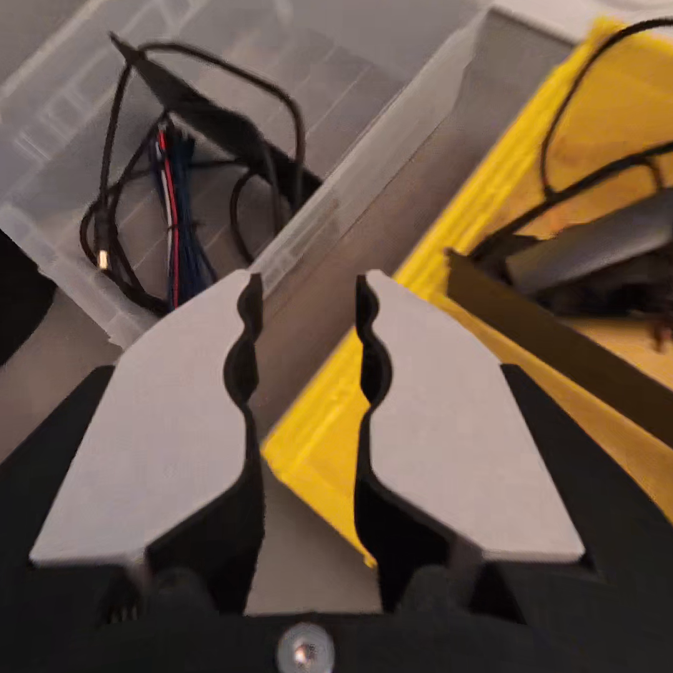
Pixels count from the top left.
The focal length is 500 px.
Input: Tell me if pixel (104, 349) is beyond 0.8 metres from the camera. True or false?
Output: false
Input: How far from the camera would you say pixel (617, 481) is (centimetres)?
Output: approx. 7.6 centimetres
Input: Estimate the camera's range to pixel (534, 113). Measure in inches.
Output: approx. 10.0 inches
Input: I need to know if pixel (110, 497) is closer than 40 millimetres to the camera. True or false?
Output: false
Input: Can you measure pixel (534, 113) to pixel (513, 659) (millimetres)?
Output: approx. 262 millimetres
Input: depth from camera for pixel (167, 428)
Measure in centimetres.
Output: approx. 8.1 centimetres
